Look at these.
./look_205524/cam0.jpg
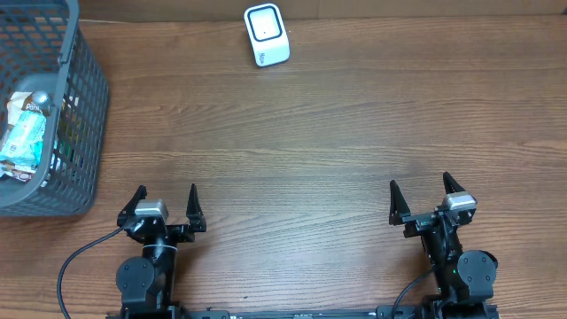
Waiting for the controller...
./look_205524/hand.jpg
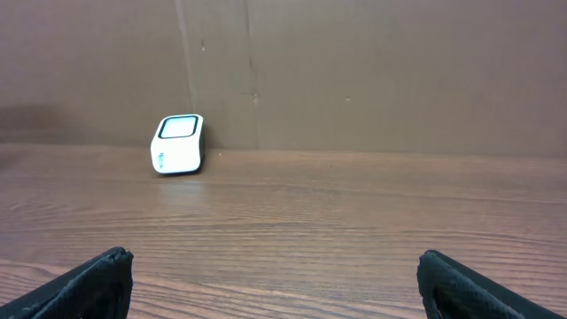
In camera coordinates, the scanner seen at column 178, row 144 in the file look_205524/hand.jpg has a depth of 534 mm.
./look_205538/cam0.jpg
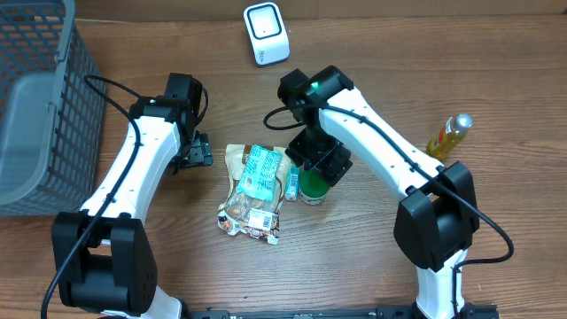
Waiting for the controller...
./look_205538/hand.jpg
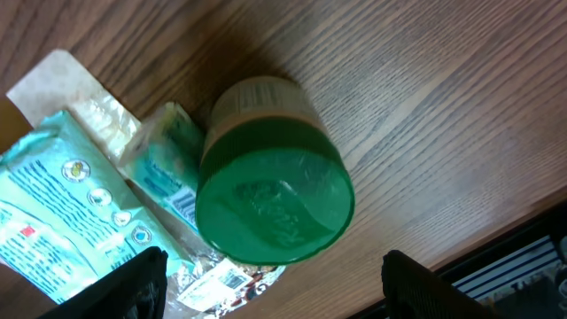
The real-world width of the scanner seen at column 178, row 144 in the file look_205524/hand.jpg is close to 96 mm.
